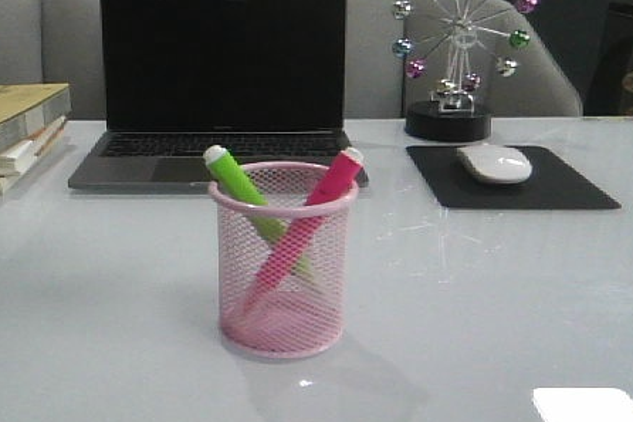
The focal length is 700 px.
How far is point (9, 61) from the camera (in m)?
1.220
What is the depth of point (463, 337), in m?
0.451
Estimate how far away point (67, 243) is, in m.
0.593
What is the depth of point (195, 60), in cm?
86.8
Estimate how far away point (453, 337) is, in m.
0.450
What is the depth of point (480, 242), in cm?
59.1
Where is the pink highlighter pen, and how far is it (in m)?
(328, 186), 0.414 m
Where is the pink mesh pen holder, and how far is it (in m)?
(284, 273), 0.401 m
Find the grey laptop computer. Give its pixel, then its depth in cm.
(247, 60), 86.6 cm
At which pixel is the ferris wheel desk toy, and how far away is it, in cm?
(454, 10), 112.3 cm
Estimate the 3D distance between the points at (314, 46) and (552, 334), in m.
0.524
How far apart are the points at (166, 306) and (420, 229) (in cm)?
24.9
